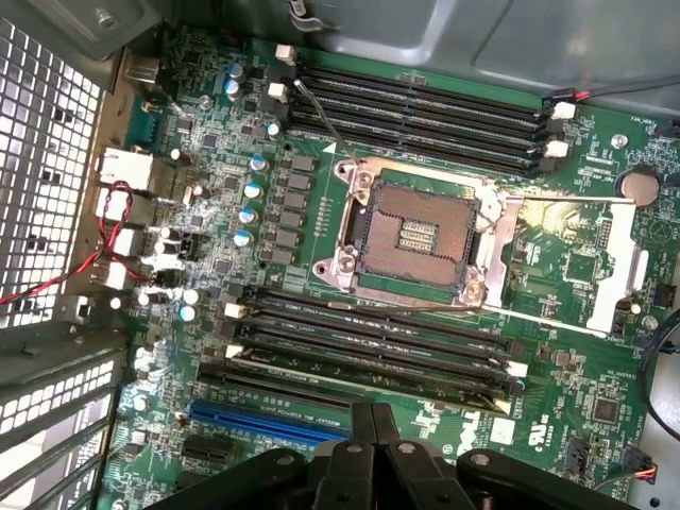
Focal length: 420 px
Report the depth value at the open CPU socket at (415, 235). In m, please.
About 0.229 m.
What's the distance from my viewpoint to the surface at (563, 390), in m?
About 0.228 m.
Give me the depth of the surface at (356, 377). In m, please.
About 0.209 m.
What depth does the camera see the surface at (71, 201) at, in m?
About 0.190 m.
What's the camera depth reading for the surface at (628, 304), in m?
About 0.215 m.
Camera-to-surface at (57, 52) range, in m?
About 0.164 m.
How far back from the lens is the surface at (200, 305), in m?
About 0.231 m.
